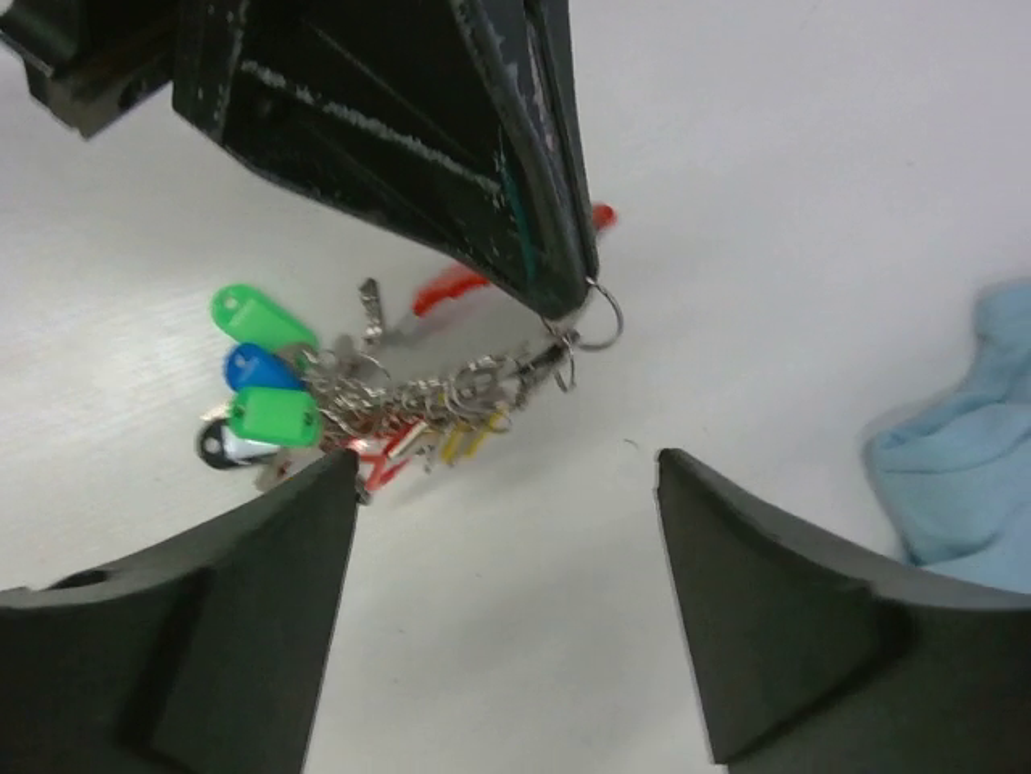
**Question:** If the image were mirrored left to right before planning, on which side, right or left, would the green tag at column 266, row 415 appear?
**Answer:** right

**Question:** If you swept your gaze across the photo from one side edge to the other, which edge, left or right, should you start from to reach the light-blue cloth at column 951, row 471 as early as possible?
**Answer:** right

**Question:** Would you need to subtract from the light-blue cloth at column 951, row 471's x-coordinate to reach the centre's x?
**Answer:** yes

